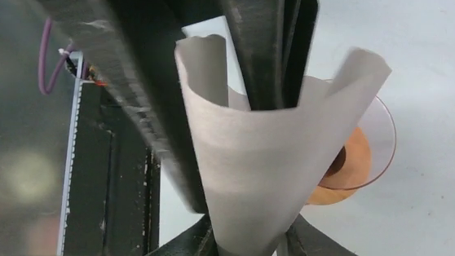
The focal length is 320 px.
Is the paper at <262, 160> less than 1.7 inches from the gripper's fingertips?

No.

